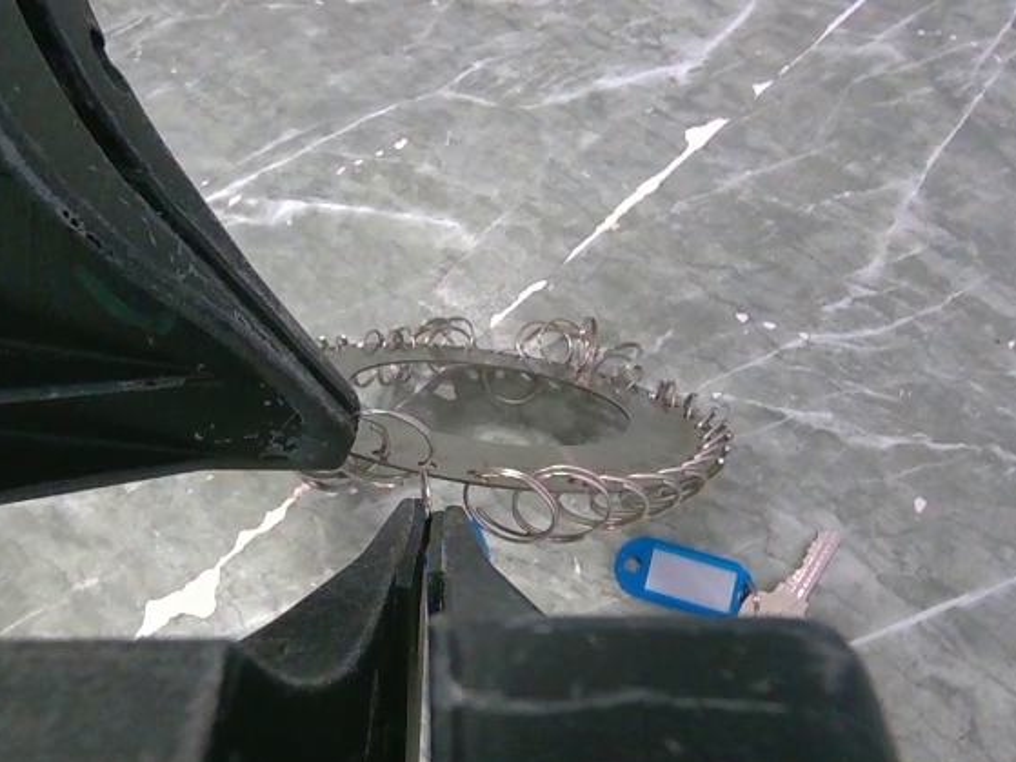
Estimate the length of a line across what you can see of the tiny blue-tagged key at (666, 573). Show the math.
True size ≈ 4.5 cm
Opposite edges: (616, 558), (743, 597)
Apparent size = √((743 − 616)² + (597 − 558)²) = 133 px
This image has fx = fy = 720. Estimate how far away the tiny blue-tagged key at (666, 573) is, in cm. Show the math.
Distance from the camera = focal length × true size / apparent size = 720 × 4.5 / 133 = 24.4 cm
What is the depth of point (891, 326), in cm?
27.5
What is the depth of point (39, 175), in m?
0.082
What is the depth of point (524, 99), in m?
0.335
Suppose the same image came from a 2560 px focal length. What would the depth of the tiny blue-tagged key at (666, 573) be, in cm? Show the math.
Distance from the camera = focal length × true size / apparent size = 2560 × 4.5 / 133 = 86.6 cm
